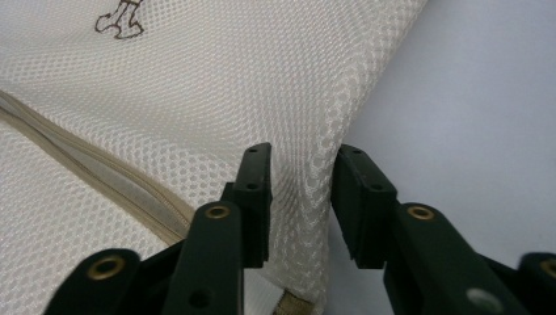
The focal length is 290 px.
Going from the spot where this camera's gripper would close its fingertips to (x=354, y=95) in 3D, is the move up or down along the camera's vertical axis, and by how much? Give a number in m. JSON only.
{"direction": "up", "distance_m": 0.028}

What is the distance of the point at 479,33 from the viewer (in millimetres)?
158

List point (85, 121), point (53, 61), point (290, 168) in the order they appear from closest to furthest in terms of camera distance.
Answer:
point (290, 168)
point (85, 121)
point (53, 61)

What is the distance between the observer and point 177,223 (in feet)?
0.332

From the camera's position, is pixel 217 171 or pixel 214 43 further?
pixel 214 43

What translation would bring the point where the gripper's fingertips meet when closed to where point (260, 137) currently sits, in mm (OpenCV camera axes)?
(-16, -15, 11)

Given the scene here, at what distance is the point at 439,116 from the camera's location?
136 millimetres

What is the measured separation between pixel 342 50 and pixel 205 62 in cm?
8.1

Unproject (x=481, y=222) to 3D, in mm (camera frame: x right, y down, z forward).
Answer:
(81, 26, 112)

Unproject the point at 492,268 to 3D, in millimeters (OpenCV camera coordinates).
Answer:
(45, 24, 60)

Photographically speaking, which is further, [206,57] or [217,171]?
[206,57]

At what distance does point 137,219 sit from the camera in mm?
105

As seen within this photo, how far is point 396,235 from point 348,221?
1.5 cm

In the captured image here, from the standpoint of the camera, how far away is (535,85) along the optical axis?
138 mm

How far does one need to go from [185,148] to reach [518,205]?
0.135 m

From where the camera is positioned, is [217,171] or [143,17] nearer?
[217,171]

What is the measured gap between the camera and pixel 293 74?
0.130m

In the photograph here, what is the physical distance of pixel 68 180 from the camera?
0.402 ft

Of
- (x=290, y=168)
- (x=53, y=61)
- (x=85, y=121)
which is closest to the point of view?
(x=290, y=168)

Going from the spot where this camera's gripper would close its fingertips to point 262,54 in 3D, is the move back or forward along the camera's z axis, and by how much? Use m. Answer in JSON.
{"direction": "forward", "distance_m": 0.035}

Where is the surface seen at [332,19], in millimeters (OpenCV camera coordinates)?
(27, -67, 137)

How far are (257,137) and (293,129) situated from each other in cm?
1.8

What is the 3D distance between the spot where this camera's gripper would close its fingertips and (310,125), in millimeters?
20

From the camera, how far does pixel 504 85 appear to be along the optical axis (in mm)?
140

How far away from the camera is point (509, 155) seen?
12.3cm

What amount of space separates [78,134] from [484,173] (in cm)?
18.0
